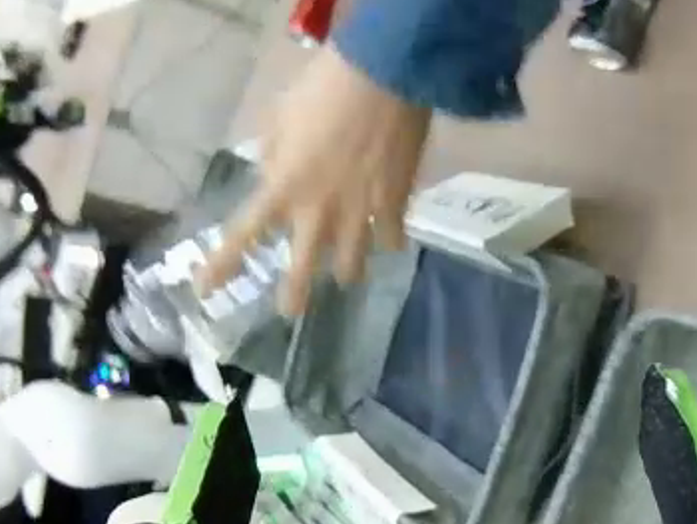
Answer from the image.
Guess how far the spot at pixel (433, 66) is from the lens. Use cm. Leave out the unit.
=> 37.4
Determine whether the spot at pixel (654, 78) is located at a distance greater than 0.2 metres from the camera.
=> yes
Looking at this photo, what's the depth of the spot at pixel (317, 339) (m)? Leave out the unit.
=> 0.710
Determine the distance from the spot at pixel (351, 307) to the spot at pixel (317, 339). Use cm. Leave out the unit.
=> 4.6
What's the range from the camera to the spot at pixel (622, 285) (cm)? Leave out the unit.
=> 51.6
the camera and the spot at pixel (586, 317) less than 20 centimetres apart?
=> no
